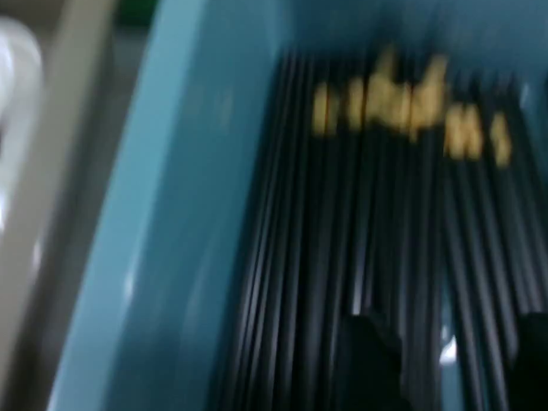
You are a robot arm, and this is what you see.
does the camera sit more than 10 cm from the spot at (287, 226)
yes
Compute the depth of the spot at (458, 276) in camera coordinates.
about 21.7 cm
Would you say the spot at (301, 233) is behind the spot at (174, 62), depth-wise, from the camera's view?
yes
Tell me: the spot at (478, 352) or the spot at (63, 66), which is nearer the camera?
the spot at (63, 66)
